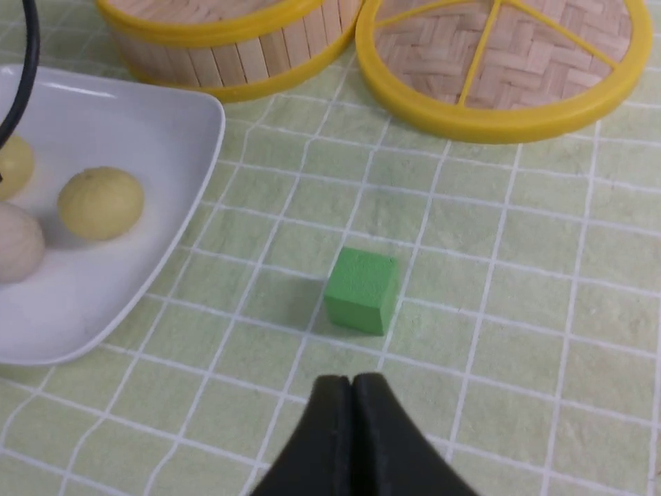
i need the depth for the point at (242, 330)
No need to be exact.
39 centimeters
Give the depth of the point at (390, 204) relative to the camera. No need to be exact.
43 centimeters
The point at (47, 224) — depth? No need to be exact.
46 centimeters
